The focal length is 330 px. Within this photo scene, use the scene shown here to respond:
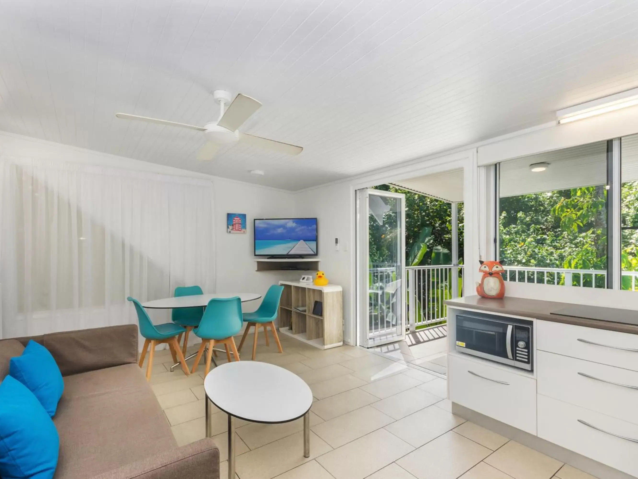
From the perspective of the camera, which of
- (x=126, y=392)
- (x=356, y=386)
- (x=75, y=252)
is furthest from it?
(x=75, y=252)

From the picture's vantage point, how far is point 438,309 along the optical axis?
219 inches

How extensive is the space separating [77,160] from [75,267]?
1208mm

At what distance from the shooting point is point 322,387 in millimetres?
3106

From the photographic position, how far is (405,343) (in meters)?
4.57

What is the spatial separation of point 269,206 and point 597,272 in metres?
4.09

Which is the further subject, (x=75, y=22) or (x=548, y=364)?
(x=548, y=364)

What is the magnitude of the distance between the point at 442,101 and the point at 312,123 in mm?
979

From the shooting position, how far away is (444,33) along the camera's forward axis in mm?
1521

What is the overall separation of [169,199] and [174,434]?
287 cm

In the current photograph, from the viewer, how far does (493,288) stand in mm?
2692

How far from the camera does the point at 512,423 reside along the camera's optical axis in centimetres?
220

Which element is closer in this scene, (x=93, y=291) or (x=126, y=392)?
(x=126, y=392)

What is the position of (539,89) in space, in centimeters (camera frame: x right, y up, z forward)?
(131, 89, 199)

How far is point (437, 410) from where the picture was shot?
2654 mm

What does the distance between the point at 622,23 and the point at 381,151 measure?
6.59ft

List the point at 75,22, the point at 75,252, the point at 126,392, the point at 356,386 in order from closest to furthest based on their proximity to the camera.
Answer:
the point at 75,22 → the point at 126,392 → the point at 356,386 → the point at 75,252

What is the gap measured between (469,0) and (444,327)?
491 cm

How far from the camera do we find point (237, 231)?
4.91 meters

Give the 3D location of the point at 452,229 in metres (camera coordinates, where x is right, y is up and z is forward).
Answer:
(2.12, 0.17, 5.28)

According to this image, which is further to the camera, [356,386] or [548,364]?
[356,386]

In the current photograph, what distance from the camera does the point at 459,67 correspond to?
179 centimetres

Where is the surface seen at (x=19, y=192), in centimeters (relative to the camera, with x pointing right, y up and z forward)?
(-312, 49, 345)
